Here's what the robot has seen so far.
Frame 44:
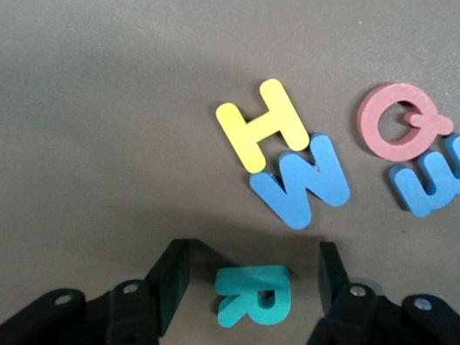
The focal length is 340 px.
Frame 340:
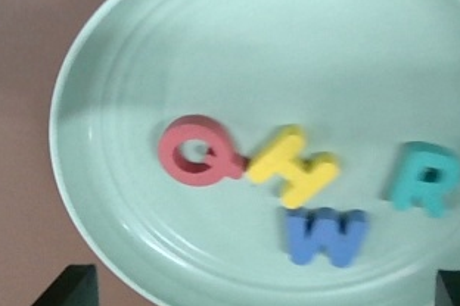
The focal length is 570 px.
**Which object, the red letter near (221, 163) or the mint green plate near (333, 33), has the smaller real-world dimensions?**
red letter

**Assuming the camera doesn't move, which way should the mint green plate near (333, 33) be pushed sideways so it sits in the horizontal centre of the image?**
left

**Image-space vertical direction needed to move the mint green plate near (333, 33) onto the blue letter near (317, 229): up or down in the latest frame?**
down

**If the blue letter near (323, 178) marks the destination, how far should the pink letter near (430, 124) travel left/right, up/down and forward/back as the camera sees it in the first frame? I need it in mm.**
left by 44; down by 23; forward by 2

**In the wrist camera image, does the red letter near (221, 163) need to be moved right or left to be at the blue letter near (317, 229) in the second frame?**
right

